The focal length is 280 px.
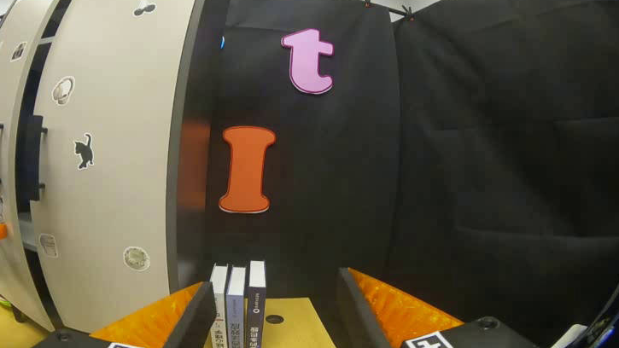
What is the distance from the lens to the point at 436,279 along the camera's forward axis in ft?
2.844

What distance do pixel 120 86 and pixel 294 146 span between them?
642mm

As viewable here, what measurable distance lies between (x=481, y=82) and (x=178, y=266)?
105.5cm

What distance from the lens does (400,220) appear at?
3.379ft

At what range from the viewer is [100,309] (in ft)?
1.089

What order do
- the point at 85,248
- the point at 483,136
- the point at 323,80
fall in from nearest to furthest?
the point at 85,248 → the point at 483,136 → the point at 323,80

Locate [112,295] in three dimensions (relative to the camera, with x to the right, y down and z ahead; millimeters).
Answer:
(-332, 251, 338)

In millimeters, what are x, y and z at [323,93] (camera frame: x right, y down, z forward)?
(55, -327, 941)

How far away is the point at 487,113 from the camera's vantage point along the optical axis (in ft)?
2.512

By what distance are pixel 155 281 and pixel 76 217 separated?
178mm

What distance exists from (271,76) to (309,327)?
966 millimetres

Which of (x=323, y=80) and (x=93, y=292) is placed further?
(x=323, y=80)

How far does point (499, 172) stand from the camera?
73.5 centimetres

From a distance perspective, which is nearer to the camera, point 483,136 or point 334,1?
point 483,136

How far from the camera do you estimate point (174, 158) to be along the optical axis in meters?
0.359

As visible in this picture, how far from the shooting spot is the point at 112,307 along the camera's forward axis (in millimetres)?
339

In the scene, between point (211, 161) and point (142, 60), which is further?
point (211, 161)

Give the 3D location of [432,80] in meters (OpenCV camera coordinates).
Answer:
(0.498, -0.404, 0.941)

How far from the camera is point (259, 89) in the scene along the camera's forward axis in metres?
0.870

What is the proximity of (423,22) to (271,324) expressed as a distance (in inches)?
56.67

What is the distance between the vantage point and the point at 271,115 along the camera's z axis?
888mm

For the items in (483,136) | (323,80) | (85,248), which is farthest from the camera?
(323,80)

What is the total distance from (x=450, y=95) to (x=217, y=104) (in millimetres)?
838
